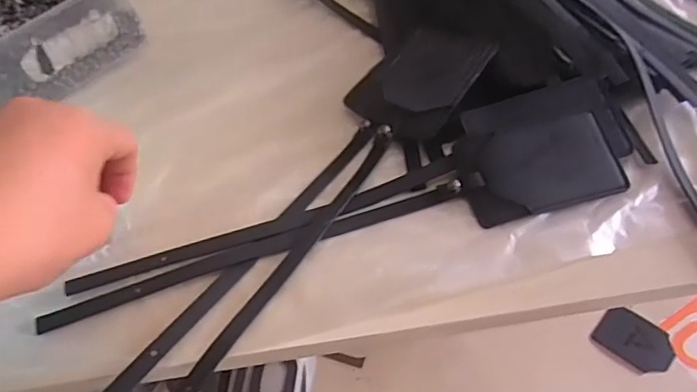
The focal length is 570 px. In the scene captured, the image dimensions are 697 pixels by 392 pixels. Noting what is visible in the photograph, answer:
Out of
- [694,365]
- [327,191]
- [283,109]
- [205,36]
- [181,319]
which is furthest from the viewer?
[694,365]

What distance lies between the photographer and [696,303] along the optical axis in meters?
0.673

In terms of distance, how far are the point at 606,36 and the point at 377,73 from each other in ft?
0.534

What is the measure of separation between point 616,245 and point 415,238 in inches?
4.63

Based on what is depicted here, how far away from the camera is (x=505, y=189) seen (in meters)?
0.356

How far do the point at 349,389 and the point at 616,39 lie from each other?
0.463 meters

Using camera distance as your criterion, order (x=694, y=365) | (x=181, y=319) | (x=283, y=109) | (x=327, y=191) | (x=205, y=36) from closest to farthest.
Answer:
(x=181, y=319) < (x=327, y=191) < (x=283, y=109) < (x=205, y=36) < (x=694, y=365)

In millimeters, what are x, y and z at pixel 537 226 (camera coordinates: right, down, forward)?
(114, 18, 346)

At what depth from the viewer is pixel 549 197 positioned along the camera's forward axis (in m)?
0.353

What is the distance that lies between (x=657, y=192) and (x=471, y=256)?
0.412ft

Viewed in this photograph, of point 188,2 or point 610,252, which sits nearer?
point 610,252

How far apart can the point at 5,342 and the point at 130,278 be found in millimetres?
71

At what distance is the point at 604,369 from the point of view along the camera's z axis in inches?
26.21

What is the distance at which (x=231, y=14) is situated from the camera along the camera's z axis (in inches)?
19.75

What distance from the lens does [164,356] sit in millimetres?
307

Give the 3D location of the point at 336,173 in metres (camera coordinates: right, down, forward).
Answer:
(-0.008, -0.015, 0.382)

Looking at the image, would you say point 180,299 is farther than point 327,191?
No

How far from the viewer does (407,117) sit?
390 millimetres

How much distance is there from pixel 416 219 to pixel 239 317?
121mm

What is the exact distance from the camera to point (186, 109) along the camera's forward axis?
0.419 meters

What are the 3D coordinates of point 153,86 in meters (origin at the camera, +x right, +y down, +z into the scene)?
(-0.148, -0.084, 0.436)

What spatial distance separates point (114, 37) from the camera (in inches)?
17.34

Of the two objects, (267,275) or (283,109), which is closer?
(267,275)
